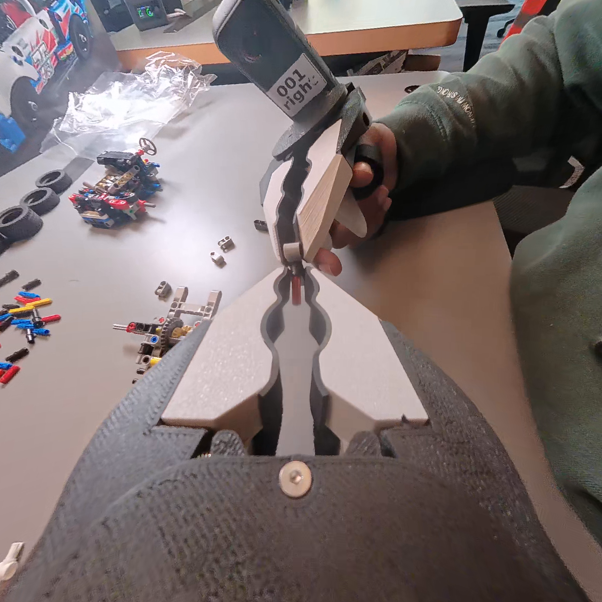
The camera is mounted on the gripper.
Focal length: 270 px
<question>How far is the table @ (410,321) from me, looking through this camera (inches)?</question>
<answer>8.8 inches</answer>
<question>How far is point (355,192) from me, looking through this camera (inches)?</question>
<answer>7.6 inches</answer>
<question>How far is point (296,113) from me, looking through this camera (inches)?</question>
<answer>8.9 inches</answer>
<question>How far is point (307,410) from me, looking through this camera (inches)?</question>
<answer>7.7 inches</answer>
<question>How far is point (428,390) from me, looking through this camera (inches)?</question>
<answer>2.8 inches</answer>
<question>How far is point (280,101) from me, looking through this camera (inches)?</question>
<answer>8.4 inches</answer>
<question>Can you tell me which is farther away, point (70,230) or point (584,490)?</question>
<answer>Point (70,230)</answer>
